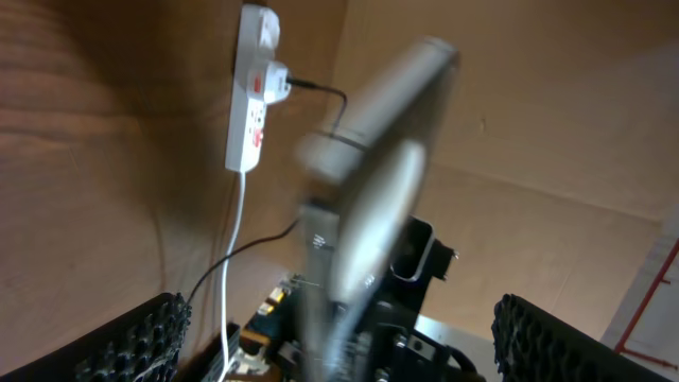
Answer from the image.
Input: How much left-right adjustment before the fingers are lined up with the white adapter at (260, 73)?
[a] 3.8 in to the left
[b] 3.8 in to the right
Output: a
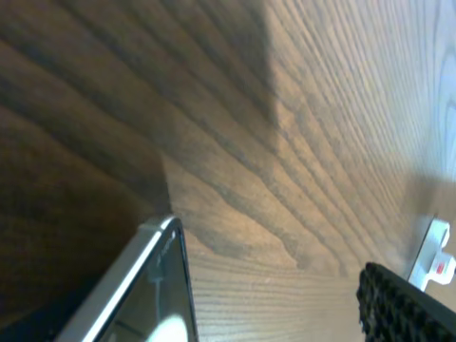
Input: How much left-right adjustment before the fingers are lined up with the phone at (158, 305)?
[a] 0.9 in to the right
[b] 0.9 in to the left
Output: b
